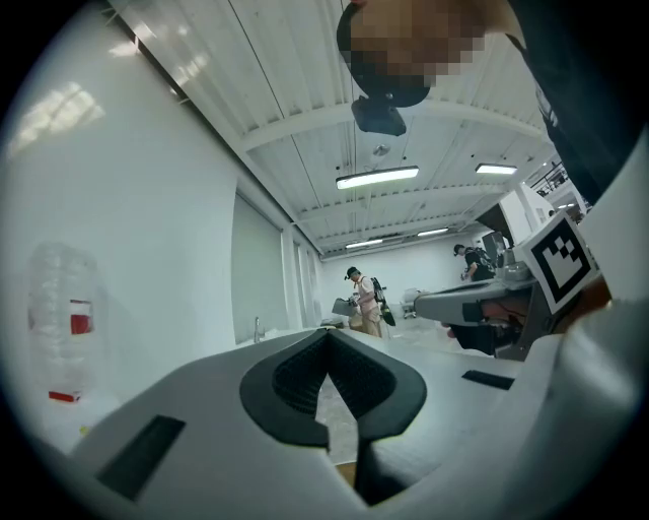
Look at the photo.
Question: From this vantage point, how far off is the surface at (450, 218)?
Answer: approx. 3.71 metres

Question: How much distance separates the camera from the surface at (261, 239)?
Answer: approx. 2.21 metres

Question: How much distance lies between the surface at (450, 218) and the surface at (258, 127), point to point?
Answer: approx. 5.07 metres

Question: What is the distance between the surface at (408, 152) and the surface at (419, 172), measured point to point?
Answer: approx. 0.60 metres

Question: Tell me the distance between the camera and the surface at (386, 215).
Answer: approx. 3.73 metres

